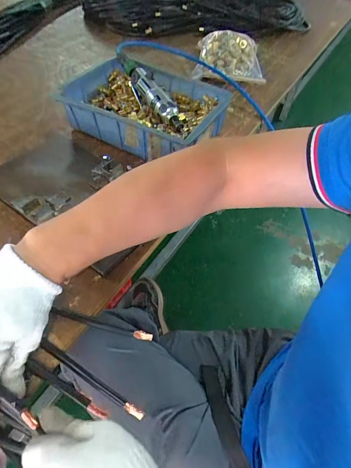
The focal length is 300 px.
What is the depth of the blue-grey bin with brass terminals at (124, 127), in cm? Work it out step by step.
Opposite edges: (64, 86), (218, 134)
True size ≈ 33.2 cm
Size in the image = √((218 − 64)² + (134 − 86)²) = 161 px
Distance from the camera = focal length × true size / size in the image = 300 × 33.2 / 161 = 61.9 cm
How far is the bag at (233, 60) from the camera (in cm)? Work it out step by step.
Opposite edges: (192, 77), (264, 78)
True size ≈ 19.6 cm
Size in the image = √((264 − 192)² + (78 − 77)²) = 72 px
Distance from the camera = focal length × true size / size in the image = 300 × 19.6 / 72 = 81.7 cm
